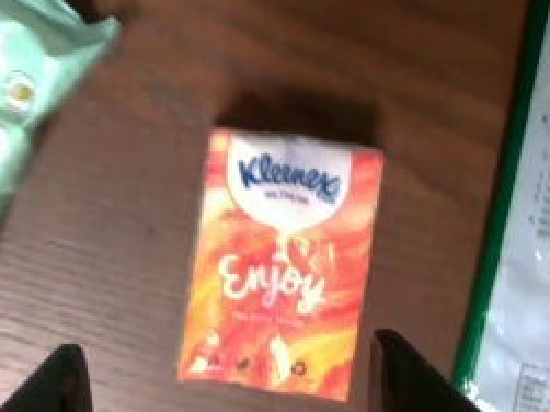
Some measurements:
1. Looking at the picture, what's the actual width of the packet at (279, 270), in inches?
About 1.9 inches.
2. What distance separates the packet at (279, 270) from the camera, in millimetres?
About 202 millimetres.
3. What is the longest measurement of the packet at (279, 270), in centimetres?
About 7.3 centimetres.
